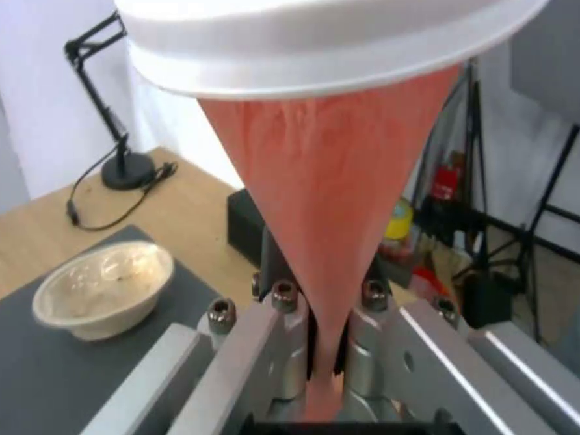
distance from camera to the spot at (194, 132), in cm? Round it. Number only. 97
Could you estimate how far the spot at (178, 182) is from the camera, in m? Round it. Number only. 0.91
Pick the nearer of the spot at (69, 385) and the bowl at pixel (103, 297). spot at (69, 385)
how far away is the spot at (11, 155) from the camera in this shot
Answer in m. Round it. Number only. 1.05
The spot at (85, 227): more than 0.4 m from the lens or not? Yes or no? Yes
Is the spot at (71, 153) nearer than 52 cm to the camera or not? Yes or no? No
